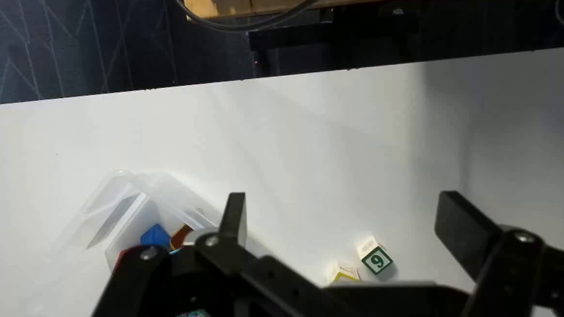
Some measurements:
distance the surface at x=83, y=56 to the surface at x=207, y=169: 1271 millimetres
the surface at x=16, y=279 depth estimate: 511 millimetres
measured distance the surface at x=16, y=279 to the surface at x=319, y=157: 471 millimetres
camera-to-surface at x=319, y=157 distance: 449 millimetres
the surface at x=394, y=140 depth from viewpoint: 440 millimetres
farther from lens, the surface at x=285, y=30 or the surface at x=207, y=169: the surface at x=285, y=30
